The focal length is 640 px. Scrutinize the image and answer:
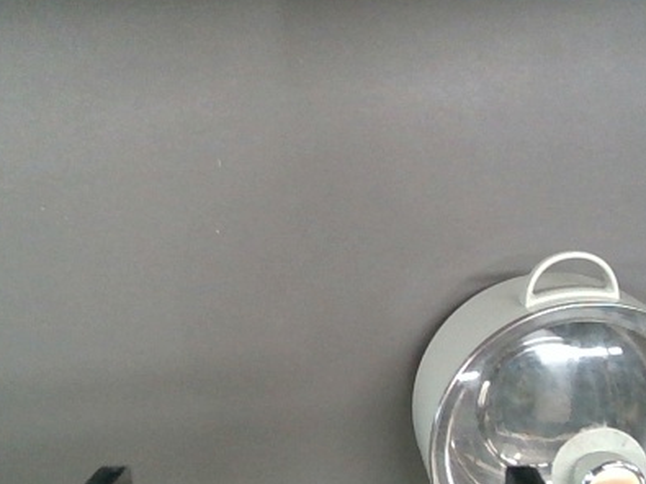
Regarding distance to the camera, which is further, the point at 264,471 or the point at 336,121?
the point at 264,471

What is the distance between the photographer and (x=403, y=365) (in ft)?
1.980

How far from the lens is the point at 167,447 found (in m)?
0.623

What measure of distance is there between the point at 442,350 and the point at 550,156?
205 millimetres

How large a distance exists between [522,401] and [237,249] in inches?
11.87

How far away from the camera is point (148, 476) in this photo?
62.8 centimetres

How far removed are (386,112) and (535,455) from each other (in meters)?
0.347

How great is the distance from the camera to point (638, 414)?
54.6cm

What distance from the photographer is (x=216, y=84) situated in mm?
581

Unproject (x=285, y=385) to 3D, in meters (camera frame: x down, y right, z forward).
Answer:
(0.139, -0.036, 0.611)

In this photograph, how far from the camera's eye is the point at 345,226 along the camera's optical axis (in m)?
0.590

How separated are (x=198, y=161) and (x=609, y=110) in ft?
1.237

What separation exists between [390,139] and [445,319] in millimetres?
177

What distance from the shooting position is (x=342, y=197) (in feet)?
1.926

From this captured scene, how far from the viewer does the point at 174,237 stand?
1.964 feet

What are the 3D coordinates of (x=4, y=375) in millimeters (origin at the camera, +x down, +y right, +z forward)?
(130, -311, 622)

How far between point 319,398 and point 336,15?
356 millimetres

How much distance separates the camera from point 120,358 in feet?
2.017

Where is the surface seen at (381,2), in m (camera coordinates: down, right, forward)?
(-0.212, 0.053, 0.566)

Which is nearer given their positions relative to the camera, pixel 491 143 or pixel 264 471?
pixel 491 143

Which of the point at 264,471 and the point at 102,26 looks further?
the point at 264,471
